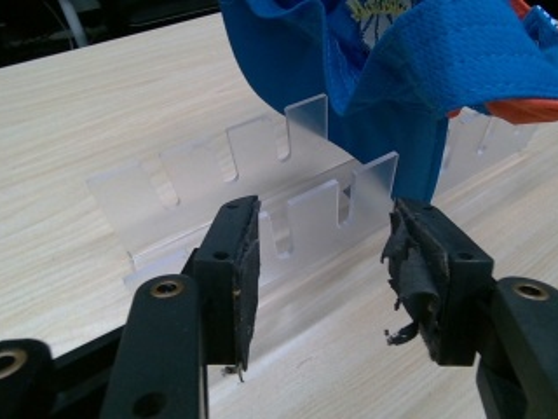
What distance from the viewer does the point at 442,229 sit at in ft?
0.286

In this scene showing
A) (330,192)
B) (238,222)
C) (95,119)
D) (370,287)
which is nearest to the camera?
(238,222)

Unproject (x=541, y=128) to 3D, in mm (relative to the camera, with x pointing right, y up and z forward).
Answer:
(223, 69, 309)

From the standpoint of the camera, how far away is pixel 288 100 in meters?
0.247

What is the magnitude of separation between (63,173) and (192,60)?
0.185 m

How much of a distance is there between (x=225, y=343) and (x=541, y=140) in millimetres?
328

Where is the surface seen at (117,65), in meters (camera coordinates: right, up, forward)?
(-0.167, 0.149, 0.398)

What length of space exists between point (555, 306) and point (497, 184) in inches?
9.39

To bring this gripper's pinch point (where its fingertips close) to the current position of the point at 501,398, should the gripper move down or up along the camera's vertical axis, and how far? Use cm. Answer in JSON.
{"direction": "down", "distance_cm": 2.6}

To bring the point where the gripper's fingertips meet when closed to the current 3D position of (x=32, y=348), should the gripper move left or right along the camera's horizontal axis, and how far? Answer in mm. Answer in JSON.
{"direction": "left", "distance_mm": 52}

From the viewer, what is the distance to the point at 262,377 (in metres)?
0.189

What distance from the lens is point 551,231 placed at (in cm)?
24.0

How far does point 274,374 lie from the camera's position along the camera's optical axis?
0.621ft

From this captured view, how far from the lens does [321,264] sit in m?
0.230

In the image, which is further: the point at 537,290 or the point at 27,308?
the point at 27,308

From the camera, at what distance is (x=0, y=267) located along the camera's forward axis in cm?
23.7

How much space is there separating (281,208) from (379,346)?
0.106 m

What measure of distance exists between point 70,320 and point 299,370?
5.07 inches

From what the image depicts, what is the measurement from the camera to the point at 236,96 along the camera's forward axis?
1.158 feet

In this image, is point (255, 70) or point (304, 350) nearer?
point (304, 350)

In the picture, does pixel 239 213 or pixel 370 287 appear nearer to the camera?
pixel 239 213

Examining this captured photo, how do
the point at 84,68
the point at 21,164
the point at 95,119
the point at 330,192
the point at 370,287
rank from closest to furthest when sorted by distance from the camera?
1. the point at 330,192
2. the point at 370,287
3. the point at 21,164
4. the point at 95,119
5. the point at 84,68

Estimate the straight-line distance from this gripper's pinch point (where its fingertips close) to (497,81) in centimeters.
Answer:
7.5

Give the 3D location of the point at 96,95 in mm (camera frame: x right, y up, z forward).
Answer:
(-170, 107, 361)

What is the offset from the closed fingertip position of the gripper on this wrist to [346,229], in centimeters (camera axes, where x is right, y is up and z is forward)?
(2.5, -0.4, 10.7)

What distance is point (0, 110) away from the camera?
0.349 meters

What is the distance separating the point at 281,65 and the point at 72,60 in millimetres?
292
